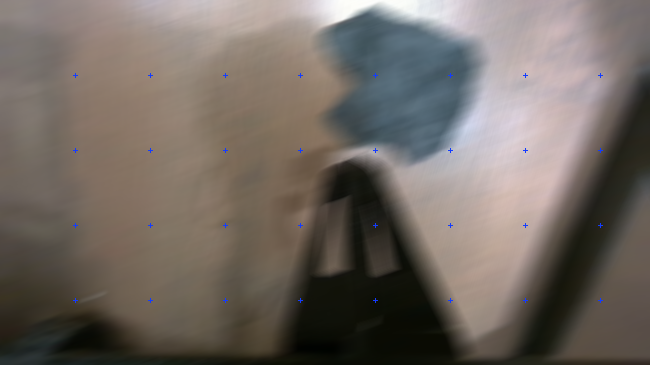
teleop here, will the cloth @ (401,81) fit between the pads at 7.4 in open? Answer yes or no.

yes

